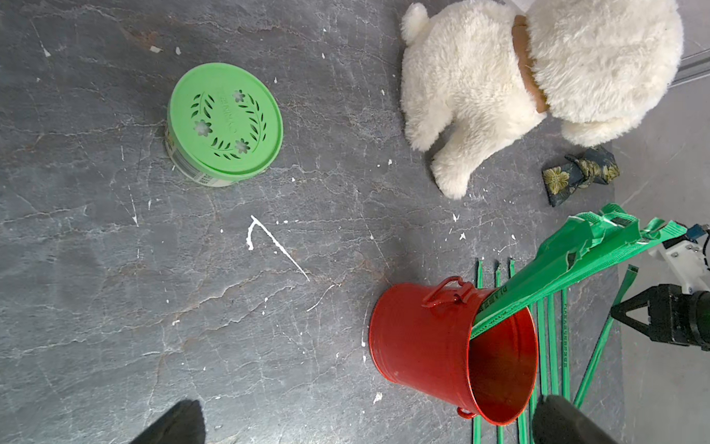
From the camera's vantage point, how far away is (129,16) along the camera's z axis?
238 millimetres

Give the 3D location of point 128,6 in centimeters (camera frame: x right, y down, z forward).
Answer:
(-15.0, -13.3, 23.9)

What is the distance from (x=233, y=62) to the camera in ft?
0.90

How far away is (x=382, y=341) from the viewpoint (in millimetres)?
309

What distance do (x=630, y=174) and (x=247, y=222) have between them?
0.85 metres

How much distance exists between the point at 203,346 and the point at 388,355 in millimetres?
149

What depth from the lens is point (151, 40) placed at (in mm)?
244

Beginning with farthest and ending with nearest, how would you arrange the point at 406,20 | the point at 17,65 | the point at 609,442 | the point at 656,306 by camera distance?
the point at 656,306 > the point at 406,20 > the point at 17,65 > the point at 609,442

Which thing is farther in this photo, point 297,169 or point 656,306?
point 656,306

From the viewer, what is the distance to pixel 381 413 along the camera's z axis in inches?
12.75

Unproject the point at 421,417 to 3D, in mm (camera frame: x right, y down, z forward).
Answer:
(68, 188, 351)

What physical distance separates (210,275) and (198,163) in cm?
8.2

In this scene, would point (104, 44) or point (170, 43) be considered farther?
point (170, 43)

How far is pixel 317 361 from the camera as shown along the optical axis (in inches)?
11.51

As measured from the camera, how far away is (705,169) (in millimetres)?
659

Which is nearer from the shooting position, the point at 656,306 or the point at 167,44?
the point at 167,44

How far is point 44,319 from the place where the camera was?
202mm

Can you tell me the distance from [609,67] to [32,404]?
42.8cm

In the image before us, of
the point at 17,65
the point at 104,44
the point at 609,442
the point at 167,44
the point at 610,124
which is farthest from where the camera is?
the point at 610,124

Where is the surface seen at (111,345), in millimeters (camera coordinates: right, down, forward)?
(-148, 71, 218)

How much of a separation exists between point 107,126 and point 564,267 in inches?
10.95

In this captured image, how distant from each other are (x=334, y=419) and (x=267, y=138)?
0.22m

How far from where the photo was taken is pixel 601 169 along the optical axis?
1.914 feet
